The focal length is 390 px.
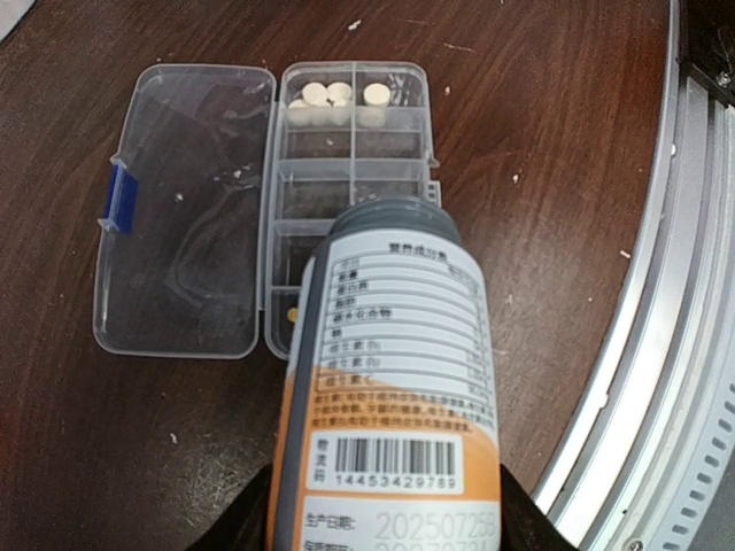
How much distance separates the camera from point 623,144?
0.174m

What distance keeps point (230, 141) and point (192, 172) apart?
0.074ft

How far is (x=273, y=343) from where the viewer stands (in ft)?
0.469

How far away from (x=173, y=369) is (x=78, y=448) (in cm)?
7.6

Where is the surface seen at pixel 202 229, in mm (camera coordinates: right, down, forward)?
(-77, -26, 157)

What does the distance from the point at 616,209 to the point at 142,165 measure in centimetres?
23.1

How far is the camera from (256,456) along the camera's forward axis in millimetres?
147

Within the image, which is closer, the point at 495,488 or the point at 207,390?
the point at 495,488

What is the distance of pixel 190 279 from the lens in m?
0.154

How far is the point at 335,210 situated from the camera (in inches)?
6.10

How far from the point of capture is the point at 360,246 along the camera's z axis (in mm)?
89

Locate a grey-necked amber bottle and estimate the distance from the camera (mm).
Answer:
(391,379), 70 mm

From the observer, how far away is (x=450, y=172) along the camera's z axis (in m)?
0.166

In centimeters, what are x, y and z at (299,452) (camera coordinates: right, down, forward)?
(-1.5, 3.1, 6.7)

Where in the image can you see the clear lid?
(184, 207)

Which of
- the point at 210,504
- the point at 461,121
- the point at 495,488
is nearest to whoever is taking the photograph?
the point at 495,488

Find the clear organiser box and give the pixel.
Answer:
(350, 172)

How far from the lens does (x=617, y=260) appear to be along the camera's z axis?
165mm

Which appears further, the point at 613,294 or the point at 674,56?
the point at 674,56

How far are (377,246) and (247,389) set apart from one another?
9.8cm
